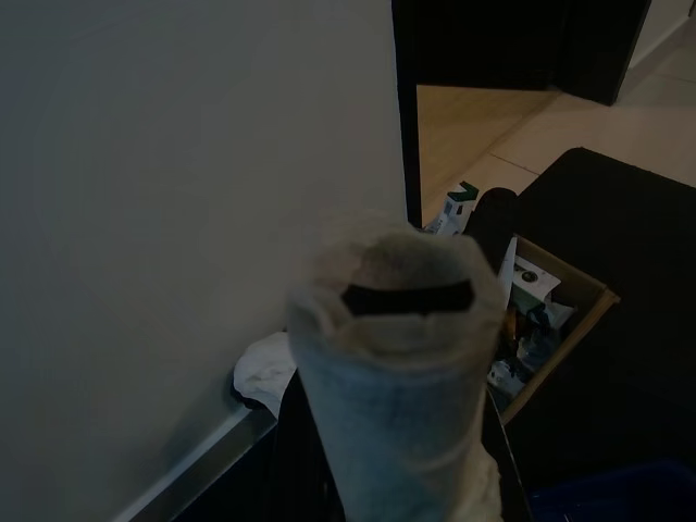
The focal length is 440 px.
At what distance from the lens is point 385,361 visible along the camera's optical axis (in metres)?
0.100

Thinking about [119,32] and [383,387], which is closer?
[383,387]

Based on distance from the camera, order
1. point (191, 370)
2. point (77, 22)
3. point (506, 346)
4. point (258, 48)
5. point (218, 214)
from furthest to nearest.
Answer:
point (506, 346) > point (191, 370) > point (218, 214) > point (258, 48) > point (77, 22)

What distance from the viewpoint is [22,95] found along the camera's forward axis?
281mm

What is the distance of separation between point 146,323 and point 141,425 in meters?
0.160

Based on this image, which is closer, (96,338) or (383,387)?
(383,387)

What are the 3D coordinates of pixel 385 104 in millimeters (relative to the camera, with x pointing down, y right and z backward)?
(-182, 45, -537)

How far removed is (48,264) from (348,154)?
0.329 m

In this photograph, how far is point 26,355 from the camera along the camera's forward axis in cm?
37.5

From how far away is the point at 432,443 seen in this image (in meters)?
0.078

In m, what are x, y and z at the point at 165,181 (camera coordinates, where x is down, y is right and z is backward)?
(-0.064, -0.156, -0.383)

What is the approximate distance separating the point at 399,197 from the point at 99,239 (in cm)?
42.4

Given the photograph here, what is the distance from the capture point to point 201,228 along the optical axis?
43.6 cm

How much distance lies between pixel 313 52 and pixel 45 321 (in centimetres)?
33.6

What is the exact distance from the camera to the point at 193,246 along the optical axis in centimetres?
44.0

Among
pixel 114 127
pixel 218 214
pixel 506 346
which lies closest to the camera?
pixel 114 127

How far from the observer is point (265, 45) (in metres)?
0.383

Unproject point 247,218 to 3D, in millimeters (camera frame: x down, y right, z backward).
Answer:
(-40, -106, -472)

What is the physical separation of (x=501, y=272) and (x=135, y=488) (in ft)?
1.960

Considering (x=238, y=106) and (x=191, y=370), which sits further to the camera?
(x=191, y=370)

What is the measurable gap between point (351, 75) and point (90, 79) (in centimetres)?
25.8

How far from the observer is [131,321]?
1.422ft

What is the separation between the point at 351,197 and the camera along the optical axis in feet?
1.929
